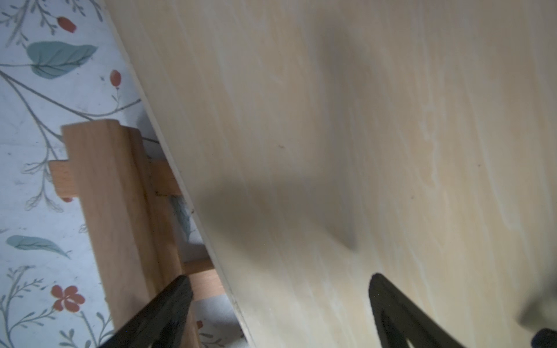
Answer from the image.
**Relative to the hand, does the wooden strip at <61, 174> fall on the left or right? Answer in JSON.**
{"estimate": "left"}

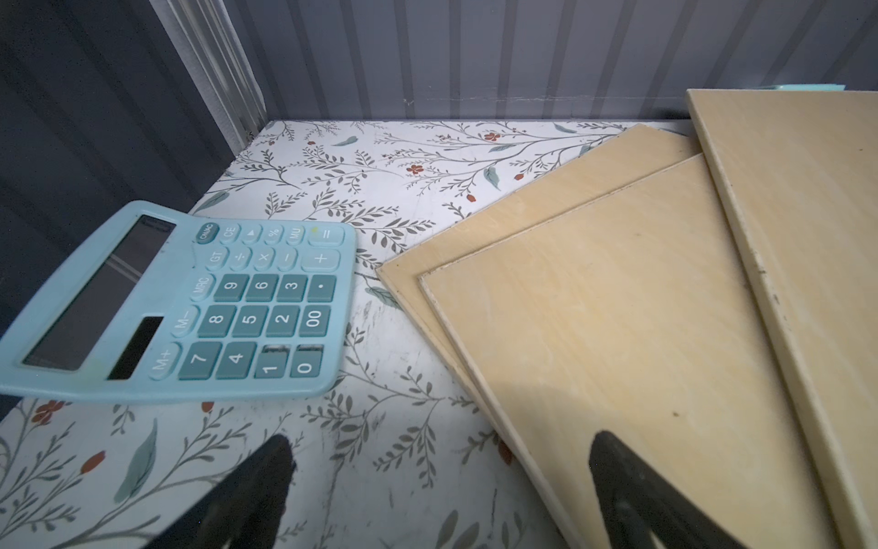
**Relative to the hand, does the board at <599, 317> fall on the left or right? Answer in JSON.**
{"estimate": "right"}

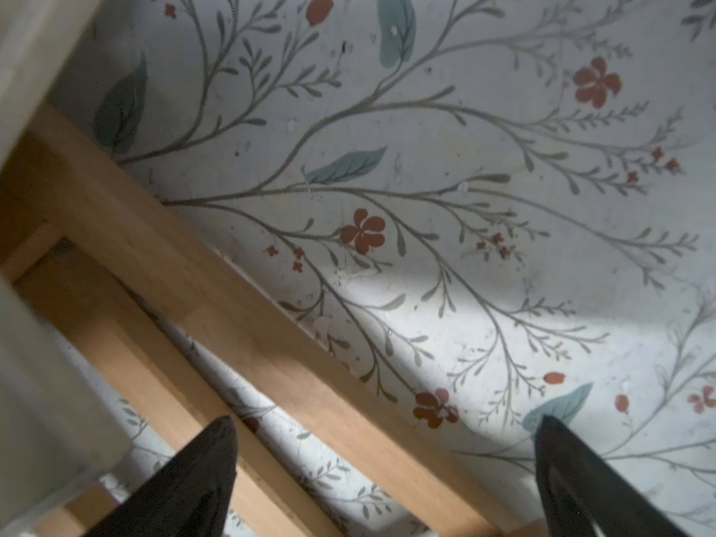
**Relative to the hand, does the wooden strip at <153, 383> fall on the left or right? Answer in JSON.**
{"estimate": "left"}

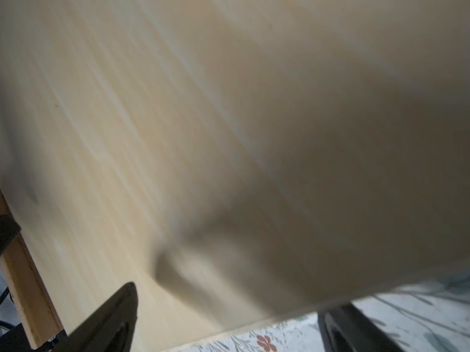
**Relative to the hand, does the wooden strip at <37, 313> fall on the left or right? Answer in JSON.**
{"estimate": "left"}

